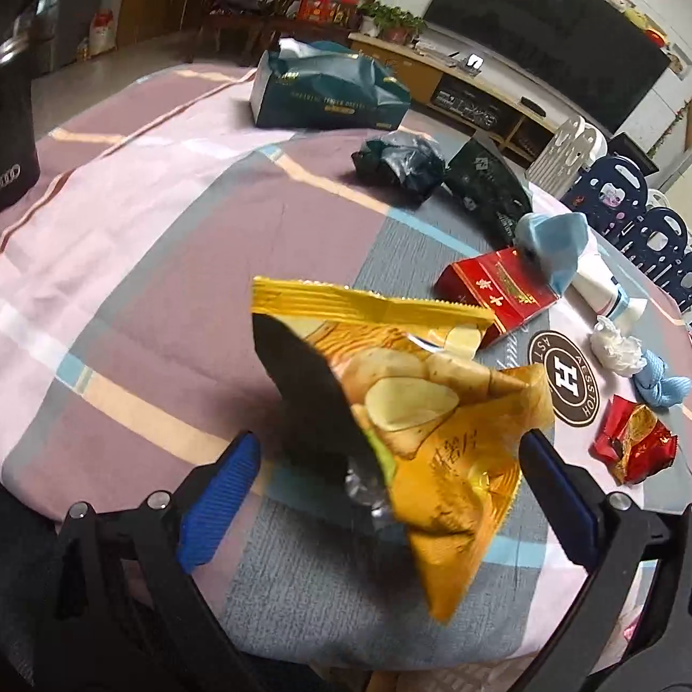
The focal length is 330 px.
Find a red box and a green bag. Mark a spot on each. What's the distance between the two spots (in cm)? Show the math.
Red box: pixel (497, 282), depth ≈ 20.9 cm
Green bag: pixel (322, 85), depth ≈ 23.6 cm
Difference across the image ≈ 24.4 cm
Depth difference = 23.6 − 20.9 = 2.7 cm
Straight-line distance = √(difference across the image² + depth difference²) = √(24.4² + 2.7²) = 24.5 cm
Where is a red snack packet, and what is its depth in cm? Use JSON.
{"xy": [633, 443], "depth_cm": 19.5}
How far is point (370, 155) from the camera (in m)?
0.231
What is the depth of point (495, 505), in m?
0.108
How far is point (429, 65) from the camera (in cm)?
145.8
